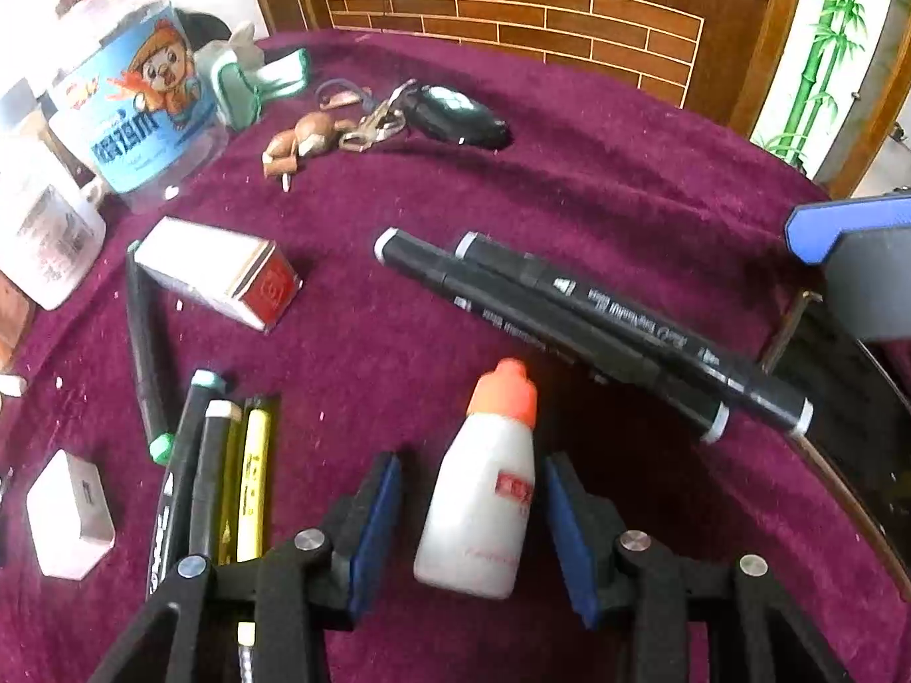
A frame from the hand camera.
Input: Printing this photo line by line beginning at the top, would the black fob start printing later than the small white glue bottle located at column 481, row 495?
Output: no
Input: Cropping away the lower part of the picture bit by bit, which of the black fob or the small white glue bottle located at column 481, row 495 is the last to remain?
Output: the black fob
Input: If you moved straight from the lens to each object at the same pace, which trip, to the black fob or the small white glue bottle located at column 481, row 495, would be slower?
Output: the black fob
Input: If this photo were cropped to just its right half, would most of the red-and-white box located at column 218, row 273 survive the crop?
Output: no
